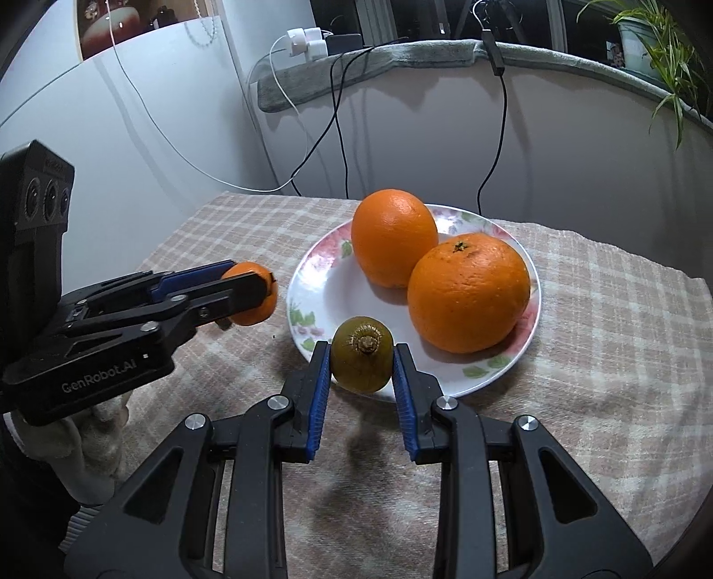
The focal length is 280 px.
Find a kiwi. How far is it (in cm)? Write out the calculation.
Pixel: (362, 354)
Opposite edges: (330, 351), (392, 358)
Apparent size = √((392 − 330)² + (358 − 351)²) = 62 px
Actual size ≈ 2.6 cm
Depth = focal length × actual size / apparent size = 280 × 2.6 / 62 = 11.7 cm
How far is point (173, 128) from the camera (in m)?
0.359
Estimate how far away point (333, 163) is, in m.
0.512
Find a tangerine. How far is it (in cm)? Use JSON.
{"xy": [258, 316], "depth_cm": 14.5}
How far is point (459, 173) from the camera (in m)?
0.400
